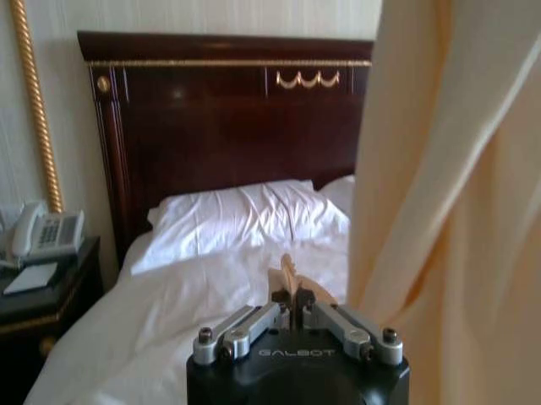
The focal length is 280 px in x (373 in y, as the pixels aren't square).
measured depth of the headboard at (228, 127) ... 129.9 centimeters.
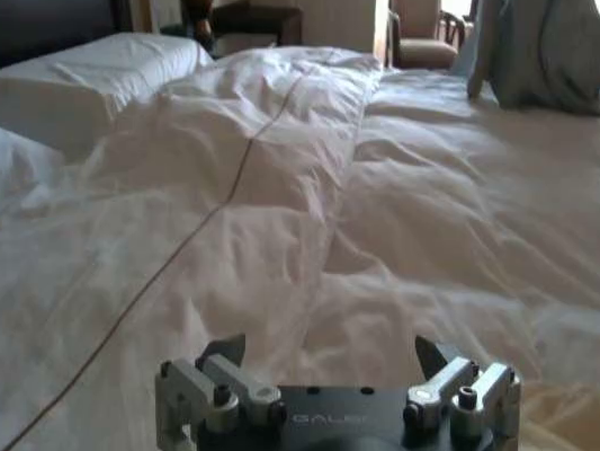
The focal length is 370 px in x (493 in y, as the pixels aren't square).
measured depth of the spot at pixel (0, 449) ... 24.8 centimeters.
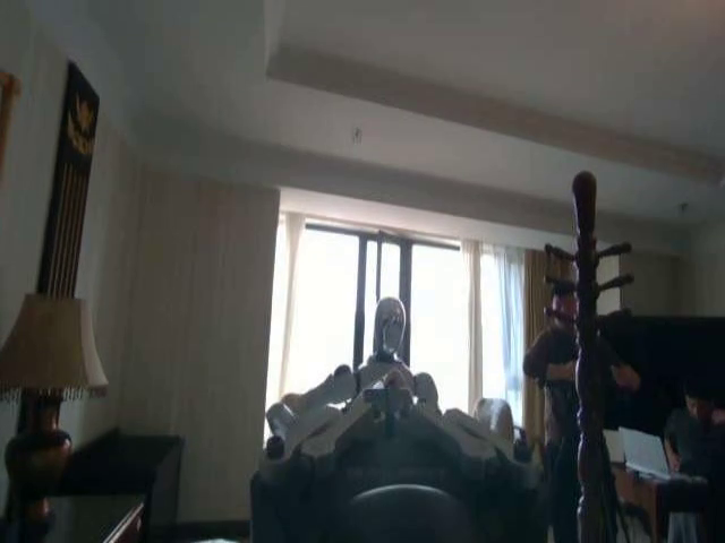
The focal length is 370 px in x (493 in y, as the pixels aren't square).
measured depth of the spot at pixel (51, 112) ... 184.9 centimeters.
